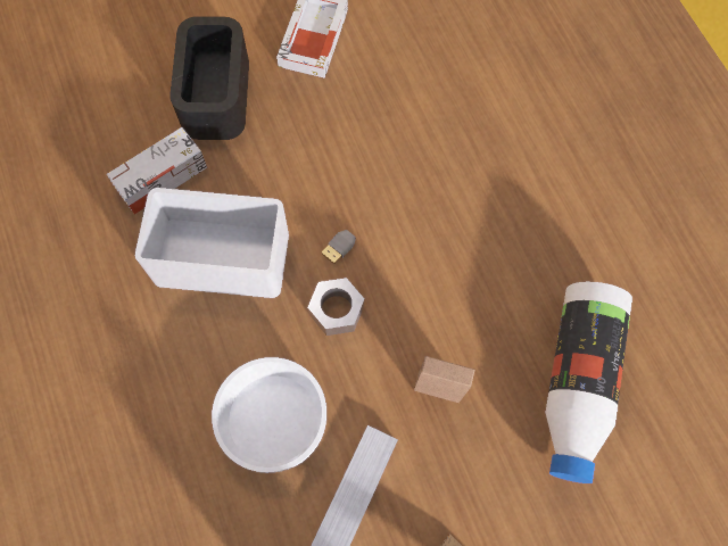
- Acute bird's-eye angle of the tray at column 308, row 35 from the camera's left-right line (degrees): 75
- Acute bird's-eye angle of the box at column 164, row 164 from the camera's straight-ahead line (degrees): 49
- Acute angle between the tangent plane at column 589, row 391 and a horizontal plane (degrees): 5
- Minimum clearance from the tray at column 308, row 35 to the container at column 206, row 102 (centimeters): 2.7
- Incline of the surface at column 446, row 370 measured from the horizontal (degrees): 0
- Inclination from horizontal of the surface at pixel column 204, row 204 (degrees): 90
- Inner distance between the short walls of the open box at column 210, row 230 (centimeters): 9.7
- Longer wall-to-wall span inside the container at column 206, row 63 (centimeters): 7.7
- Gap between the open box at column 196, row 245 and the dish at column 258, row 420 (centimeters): 5.7
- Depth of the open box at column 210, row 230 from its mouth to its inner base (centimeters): 5.1
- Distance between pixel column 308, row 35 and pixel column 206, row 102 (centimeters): 13.0
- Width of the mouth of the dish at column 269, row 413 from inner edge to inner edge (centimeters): 7.6
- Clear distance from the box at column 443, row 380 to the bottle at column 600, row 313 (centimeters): 6.1
